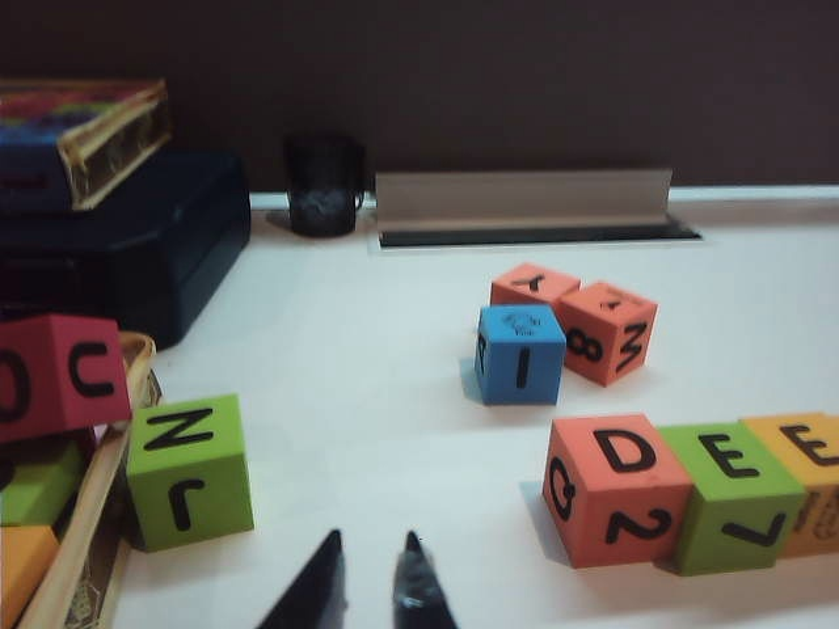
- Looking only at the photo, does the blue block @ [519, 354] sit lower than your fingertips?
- Nope
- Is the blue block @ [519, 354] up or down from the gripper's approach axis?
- Down
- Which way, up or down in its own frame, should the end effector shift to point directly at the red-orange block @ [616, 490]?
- Down
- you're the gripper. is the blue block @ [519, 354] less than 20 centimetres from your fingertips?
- Nope
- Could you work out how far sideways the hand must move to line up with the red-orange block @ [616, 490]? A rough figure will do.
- 9 centimetres right
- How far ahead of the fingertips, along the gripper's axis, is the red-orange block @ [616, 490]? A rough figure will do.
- 13 centimetres
